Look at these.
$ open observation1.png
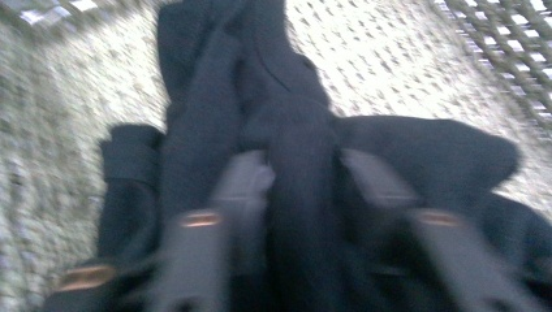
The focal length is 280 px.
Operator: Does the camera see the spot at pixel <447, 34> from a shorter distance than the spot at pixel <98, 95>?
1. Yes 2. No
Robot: 2.
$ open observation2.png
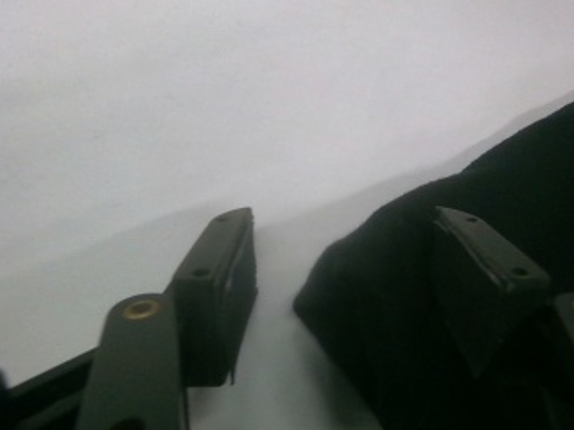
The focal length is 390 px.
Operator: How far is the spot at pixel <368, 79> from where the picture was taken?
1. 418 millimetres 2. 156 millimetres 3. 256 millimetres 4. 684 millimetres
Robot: 2.
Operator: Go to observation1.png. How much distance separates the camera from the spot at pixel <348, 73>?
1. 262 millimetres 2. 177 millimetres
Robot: 2.
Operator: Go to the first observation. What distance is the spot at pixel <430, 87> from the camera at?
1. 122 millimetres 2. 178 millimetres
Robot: 2.
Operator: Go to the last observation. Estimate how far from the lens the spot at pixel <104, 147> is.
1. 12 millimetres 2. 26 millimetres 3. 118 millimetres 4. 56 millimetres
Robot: 3.
